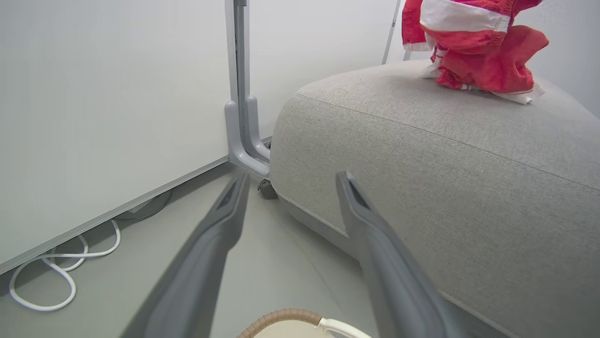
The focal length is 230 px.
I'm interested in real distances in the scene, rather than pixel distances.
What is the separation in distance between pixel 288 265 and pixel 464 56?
49.9 cm

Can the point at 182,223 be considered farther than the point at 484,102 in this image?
Yes

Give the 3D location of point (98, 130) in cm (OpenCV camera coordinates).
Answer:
(-37.1, -5.7, 41.1)

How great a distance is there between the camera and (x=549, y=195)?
9.03 inches

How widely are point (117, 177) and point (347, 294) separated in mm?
528

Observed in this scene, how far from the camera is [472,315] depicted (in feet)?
1.035

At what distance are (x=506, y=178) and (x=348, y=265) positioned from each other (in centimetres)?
35.2

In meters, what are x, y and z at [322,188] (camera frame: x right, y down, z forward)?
(0.042, 0.048, 0.413)

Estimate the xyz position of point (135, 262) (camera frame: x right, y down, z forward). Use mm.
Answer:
(-347, 213, 472)

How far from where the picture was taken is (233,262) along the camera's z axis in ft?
1.608

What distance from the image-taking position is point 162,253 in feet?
1.622

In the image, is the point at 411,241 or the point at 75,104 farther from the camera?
the point at 75,104

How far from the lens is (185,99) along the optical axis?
529mm

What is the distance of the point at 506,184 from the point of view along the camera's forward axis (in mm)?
250

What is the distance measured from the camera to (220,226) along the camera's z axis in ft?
0.252

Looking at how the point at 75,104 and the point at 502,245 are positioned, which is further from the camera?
the point at 75,104

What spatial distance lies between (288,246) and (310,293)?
117 millimetres

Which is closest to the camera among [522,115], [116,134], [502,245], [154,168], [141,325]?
[141,325]

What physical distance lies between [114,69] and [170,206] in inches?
14.17

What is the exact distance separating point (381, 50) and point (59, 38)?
4.724 ft

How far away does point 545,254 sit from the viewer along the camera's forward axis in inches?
9.22

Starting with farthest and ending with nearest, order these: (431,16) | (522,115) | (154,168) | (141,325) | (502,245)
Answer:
(154,168) > (431,16) > (522,115) > (502,245) > (141,325)

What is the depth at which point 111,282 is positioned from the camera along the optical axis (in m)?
0.432
